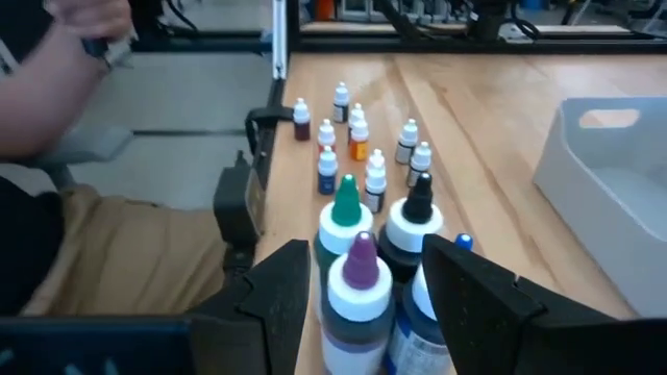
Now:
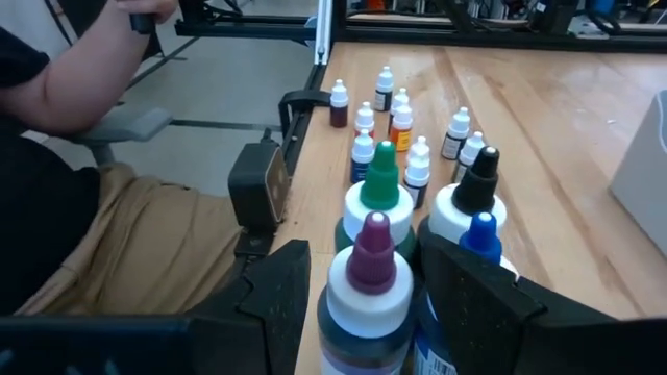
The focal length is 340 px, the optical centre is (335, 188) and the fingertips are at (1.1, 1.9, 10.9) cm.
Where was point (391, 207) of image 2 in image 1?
[356, 223]
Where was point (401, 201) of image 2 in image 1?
[363, 216]
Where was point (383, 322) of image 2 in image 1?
[371, 309]
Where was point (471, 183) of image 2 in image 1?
[413, 200]
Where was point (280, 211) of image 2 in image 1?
[260, 226]
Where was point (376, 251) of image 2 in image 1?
[364, 259]
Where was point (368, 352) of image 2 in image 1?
[360, 332]
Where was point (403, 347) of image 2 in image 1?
[387, 328]
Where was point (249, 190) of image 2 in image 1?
[232, 210]
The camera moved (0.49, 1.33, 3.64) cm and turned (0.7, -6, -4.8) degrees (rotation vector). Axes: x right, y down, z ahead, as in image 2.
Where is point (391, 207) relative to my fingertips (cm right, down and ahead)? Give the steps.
Same point in image 1: (356, 223)
Lens distortion: small
Without the rotation = (356, 223) rotated by (-0.7, 6, 4.8) degrees = (389, 231)
Parallax in y = 231 − 207 = 24 px
Pixels from centre = 231 − 188 = 43 px
Depth = (focal length × move down − pixels from centre × move ahead) ÷ parallax = (340 × 1.33 − 43 × 3.64) ÷ 24 = (452.2 − 156.52) ÷ 24 = 295.68 ÷ 24 = 12.3 cm
Right of the camera = (x − centre x) × depth ÷ focal length = (391 − 335) × 12.3 ÷ 340 = 2.0 cm
Down from the camera = (y − centre y) × depth ÷ focal length = (207 − 188) × 12.3 ÷ 340 = 0.7 cm
Offset = (right, down, depth) − fingertips = (2.0, 0.7, 12.3) − (1.1, 1.9, 10.9) = (0.9, -1.2, 1.4) cm
Between the fingers? no
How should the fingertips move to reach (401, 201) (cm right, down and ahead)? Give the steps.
Same point in image 1: (363, 216)
Lens distortion: small
Without the rotation = (363, 216) rotated by (-0.7, 6, 4.8) degrees = (397, 224)
Parallax in y = 224 − 201 = 23 px
Pixels from centre = 224 − 188 = 36 px
Depth = (focal length × move down − pixels from centre × move ahead) ÷ parallax = (340 × 1.33 − 36 × 3.64) ÷ 23 = (452.2 − 131.04) ÷ 23 = 321.16 ÷ 23 = 14.0 cm
Right of the camera = (x − centre x) × depth ÷ focal length = (401 − 335) × 14.0 ÷ 340 = 2.7 cm
Down from the camera = (y − centre y) × depth ÷ focal length = (201 − 188) × 14.0 ÷ 340 = 0.5 cm
Offset = (right, down, depth) − fingertips = (2.7, 0.5, 14.0) − (1.1, 1.9, 10.9) = (1.6, -1.4, 3.1) cm
Between the fingers? no
